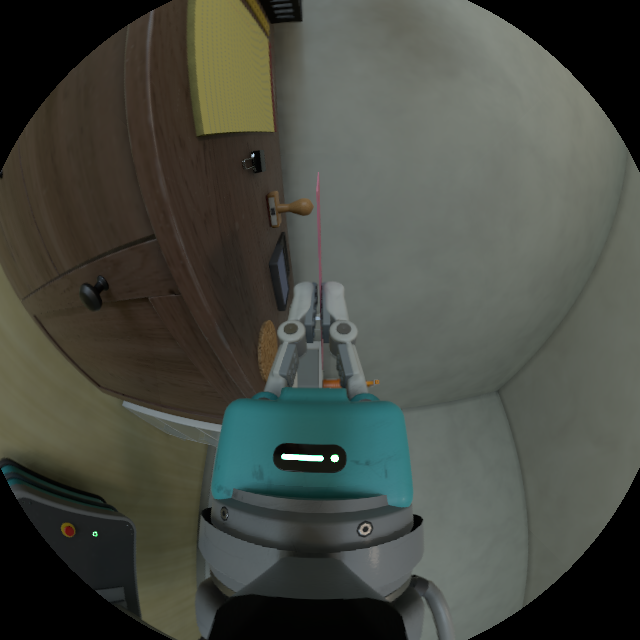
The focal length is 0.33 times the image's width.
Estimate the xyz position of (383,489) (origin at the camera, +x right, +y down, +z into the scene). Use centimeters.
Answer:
(1.6, 4.2, 4.0)

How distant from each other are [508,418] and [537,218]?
1757 millimetres

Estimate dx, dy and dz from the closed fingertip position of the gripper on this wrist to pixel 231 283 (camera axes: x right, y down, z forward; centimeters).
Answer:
(-8.7, -2.7, 7.7)

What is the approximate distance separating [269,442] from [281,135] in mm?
549

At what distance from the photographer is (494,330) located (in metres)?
0.829

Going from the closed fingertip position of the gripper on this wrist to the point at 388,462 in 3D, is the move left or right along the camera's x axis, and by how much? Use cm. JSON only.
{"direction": "right", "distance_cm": 1.8}

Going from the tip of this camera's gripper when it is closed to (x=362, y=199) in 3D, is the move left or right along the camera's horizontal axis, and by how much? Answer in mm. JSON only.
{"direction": "right", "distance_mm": 108}

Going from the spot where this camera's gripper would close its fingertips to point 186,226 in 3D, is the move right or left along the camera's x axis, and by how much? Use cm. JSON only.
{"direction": "left", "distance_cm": 8.9}

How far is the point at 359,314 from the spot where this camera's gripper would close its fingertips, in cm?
65.3

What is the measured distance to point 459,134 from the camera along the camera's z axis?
302 mm

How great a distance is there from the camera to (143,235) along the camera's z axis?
0.372 feet

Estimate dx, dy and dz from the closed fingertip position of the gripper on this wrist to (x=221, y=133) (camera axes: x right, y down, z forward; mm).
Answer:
(-88, -158, 3)

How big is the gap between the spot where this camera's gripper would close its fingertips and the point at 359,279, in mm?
555

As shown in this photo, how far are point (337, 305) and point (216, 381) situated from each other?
24.3 centimetres

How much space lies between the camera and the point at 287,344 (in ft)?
0.298

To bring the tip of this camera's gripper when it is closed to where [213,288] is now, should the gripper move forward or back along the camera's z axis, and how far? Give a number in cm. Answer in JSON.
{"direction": "forward", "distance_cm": 4.0}

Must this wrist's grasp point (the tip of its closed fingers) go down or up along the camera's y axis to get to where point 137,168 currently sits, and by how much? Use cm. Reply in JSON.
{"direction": "up", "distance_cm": 8.2}

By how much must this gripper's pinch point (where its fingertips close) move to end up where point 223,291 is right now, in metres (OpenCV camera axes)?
(-0.087, -0.017, 0.059)

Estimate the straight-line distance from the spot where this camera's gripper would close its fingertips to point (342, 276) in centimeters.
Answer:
54.1

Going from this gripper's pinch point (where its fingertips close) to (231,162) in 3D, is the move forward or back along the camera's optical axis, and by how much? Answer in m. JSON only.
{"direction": "forward", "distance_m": 0.042}
